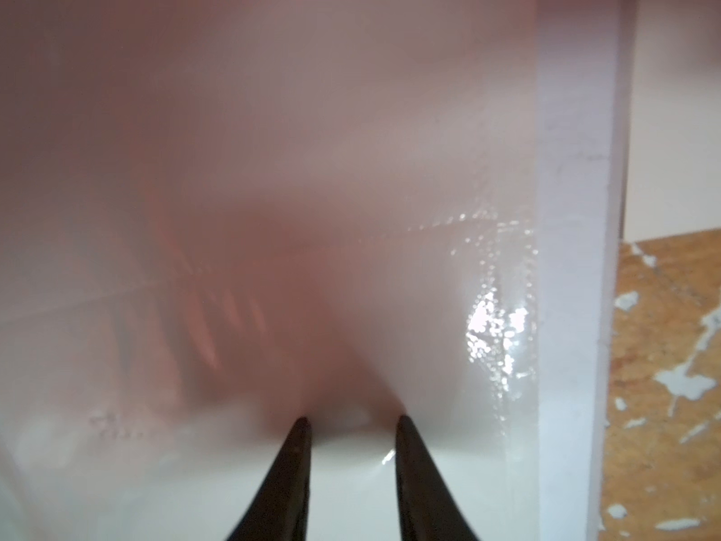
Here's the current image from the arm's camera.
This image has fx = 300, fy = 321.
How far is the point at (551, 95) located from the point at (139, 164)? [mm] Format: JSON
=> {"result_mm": 103}
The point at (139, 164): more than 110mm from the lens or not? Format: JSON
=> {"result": false}
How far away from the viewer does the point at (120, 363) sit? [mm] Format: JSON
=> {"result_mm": 91}
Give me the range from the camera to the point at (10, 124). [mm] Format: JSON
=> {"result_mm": 71}
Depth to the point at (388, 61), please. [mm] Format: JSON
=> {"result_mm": 70}
